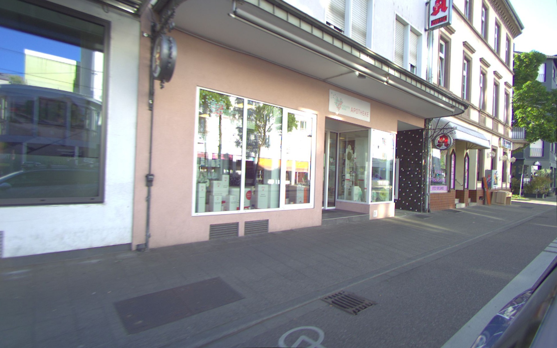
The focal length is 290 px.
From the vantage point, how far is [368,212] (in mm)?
8698

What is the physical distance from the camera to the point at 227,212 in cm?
559

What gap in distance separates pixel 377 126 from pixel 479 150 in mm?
10228

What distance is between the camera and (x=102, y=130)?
417cm

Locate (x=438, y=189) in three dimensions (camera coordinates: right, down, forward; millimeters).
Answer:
(6872, 746, 12109)

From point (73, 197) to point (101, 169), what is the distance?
0.50m

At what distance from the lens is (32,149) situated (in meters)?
3.97

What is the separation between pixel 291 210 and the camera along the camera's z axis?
6619mm

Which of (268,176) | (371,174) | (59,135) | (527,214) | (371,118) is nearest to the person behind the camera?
(59,135)

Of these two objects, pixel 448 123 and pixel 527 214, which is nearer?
pixel 448 123

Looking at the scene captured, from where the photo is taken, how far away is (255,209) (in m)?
5.99

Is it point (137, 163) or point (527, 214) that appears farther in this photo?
point (527, 214)

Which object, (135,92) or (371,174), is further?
(371,174)

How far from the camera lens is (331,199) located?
9869mm

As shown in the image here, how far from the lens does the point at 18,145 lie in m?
3.90

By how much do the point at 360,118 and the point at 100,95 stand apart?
6.44 meters

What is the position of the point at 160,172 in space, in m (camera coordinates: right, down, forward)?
(-1.88, 0.03, 4.75)

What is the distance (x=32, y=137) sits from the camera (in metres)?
3.96

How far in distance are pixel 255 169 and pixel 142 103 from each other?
2753 mm

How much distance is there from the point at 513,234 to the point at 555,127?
21.6 m

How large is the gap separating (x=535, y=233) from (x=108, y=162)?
1060 cm

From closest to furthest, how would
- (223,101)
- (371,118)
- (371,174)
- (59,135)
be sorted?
(59,135)
(223,101)
(371,118)
(371,174)

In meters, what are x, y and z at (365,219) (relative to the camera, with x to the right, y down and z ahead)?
(2.66, 1.38, 8.40)
